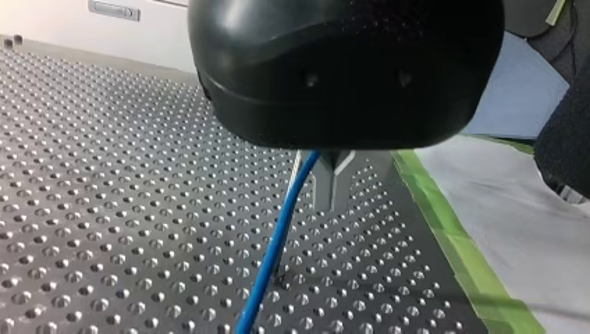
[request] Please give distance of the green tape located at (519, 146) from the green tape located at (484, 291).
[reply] 527 millimetres
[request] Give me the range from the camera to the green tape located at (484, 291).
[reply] 337 millimetres
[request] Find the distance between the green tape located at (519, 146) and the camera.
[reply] 774 millimetres
